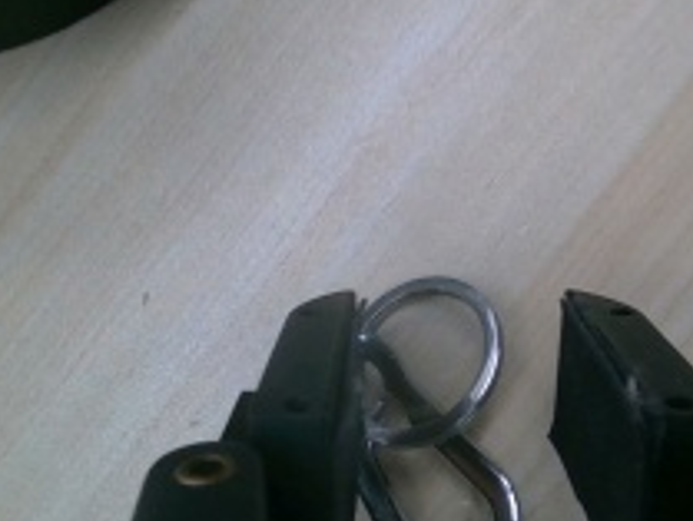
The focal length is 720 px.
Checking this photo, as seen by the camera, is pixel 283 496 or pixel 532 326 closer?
pixel 283 496

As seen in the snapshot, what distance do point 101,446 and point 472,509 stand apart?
6.9cm

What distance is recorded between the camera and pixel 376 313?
0.128 meters

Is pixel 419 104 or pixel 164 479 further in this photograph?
pixel 419 104

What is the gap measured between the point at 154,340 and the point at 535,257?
71mm

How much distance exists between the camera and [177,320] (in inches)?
5.27

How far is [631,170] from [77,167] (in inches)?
4.00

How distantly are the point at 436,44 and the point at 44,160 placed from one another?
7.6cm

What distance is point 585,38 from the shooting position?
131mm

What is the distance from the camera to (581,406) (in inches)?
3.54

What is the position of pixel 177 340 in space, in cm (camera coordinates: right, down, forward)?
(-3.1, 1.5, 13.4)

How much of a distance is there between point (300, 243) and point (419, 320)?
26 mm

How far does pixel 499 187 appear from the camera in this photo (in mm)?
130

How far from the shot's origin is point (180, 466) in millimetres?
68

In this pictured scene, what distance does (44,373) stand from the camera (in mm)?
136

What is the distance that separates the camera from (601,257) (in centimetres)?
12.7

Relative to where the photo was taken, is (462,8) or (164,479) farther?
(462,8)

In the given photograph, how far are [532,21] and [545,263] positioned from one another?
0.044m

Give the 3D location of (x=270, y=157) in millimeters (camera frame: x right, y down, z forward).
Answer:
(-14, -19, 135)

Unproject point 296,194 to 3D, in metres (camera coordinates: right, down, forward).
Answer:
(-0.009, -0.012, 0.134)

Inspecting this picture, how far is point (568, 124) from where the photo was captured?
13.0 centimetres
